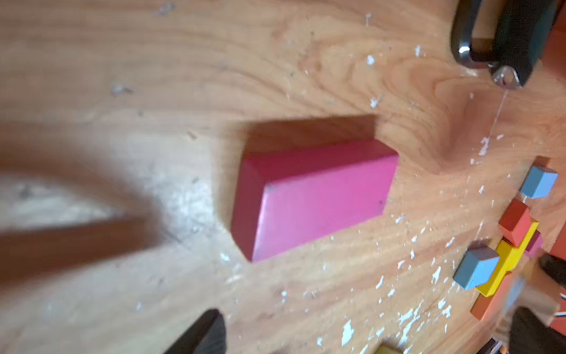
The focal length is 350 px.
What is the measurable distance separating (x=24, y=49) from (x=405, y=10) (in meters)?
0.101

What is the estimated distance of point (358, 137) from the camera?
0.135m

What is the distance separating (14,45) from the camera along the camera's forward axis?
0.232 ft

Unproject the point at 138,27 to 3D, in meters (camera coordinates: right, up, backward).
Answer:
(-0.029, 0.029, -0.078)

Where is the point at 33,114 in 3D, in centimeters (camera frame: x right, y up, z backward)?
(-4.5, 1.2, -7.8)

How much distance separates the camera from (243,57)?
9.3 centimetres

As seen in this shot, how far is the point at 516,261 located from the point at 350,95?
36.8 centimetres

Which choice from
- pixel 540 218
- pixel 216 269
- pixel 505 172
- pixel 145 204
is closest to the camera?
pixel 145 204

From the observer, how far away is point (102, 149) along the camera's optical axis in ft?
0.291

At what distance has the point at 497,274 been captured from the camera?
1.120 feet

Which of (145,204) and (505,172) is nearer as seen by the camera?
(145,204)

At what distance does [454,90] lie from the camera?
15.7cm

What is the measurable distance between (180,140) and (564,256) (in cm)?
85.0

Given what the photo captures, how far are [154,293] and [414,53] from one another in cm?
11.6

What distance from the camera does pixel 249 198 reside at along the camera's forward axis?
109mm

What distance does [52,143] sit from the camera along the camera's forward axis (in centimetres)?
8.3

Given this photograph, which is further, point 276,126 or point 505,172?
point 505,172

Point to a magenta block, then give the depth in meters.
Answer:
(315, 198), 0.115 meters
